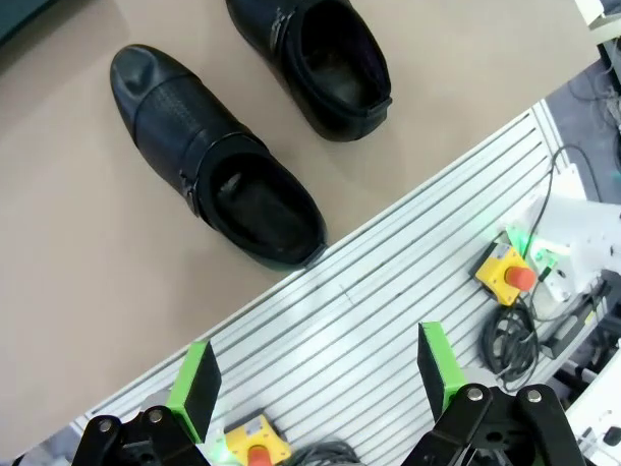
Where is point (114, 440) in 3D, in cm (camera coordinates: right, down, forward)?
(-5.5, 5.8, 8.2)

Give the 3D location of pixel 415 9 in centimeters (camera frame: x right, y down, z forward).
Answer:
(13.8, -29.5, 41.0)

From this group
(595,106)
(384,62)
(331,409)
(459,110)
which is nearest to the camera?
(384,62)

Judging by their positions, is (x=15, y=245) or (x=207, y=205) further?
(x=15, y=245)

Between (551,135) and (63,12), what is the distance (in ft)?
2.81

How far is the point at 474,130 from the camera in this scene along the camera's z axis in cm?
43.9

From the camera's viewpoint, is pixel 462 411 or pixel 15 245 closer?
pixel 462 411

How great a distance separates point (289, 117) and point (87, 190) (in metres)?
0.24

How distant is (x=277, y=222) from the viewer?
32.0cm

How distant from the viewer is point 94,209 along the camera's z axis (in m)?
0.35

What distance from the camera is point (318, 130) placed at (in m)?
0.38

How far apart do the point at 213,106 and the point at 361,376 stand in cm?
47.9

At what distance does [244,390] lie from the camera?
1.780 ft

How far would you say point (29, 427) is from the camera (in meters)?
0.34

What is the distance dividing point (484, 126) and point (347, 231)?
239 millimetres

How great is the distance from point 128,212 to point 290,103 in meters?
0.21

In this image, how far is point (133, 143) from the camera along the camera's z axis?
1.166 feet

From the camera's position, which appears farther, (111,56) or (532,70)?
(532,70)

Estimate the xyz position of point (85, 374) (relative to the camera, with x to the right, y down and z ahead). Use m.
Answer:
(-0.270, 0.169, 0.359)

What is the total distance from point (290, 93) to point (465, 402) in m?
0.36

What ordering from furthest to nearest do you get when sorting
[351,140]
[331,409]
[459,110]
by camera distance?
[331,409] > [459,110] > [351,140]

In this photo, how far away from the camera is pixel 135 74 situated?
0.32 meters

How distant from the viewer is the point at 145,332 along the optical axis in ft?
1.22
